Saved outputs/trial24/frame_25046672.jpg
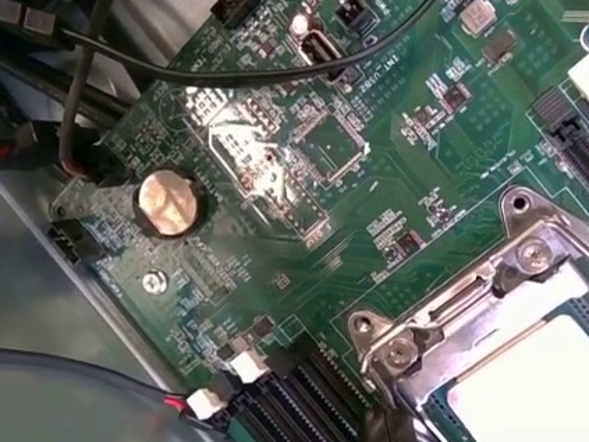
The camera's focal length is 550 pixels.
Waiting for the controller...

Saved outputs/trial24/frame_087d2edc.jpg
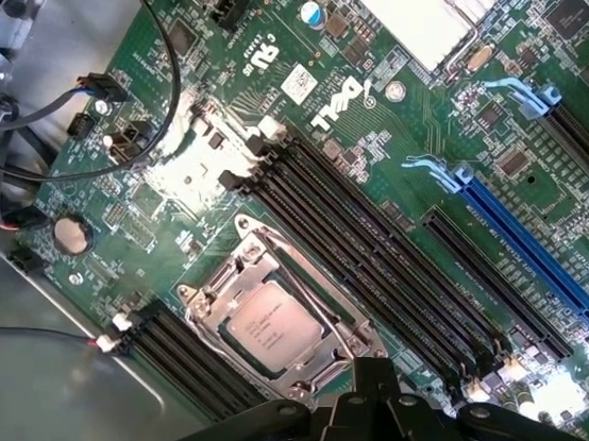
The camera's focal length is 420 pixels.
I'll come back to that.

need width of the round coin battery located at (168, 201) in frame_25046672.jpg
Around 2.1 centimeters, I'd say.

